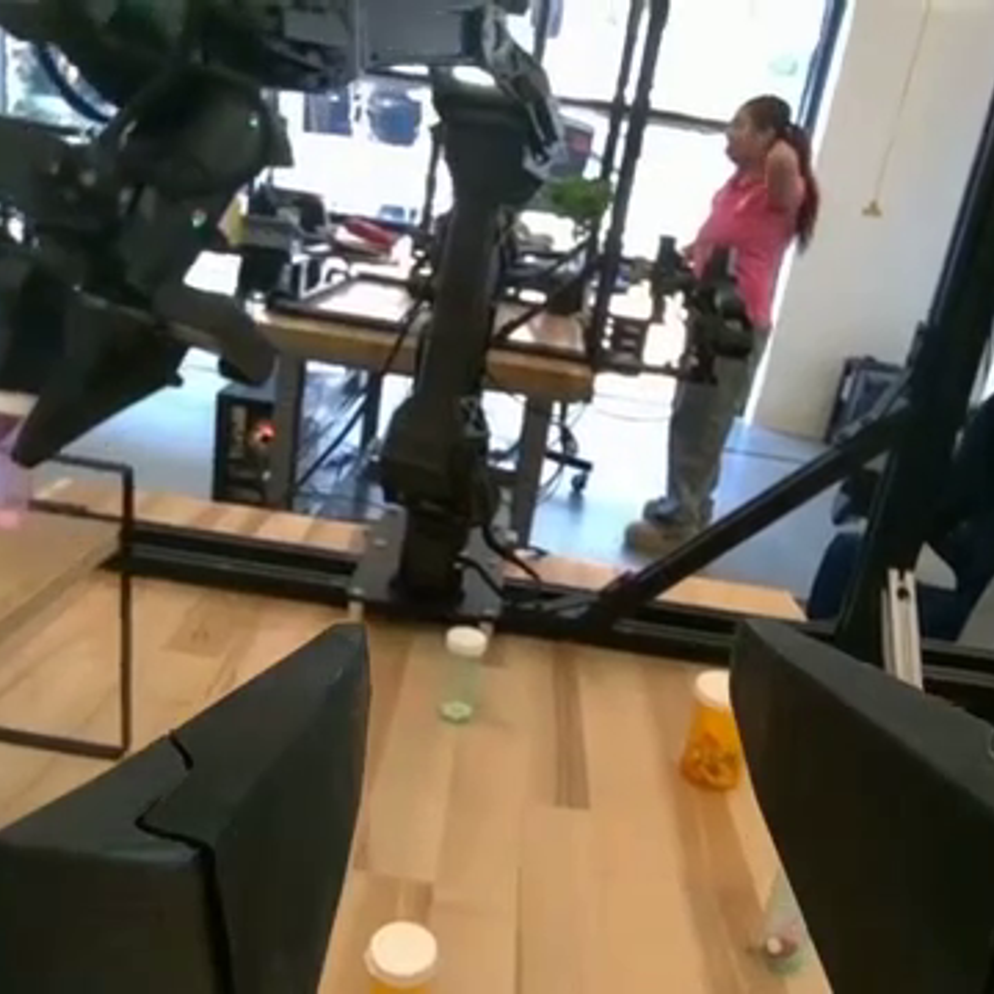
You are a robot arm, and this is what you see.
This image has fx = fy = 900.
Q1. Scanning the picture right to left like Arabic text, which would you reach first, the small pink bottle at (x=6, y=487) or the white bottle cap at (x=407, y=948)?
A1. the white bottle cap

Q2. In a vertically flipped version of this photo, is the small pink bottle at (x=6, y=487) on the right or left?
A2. left

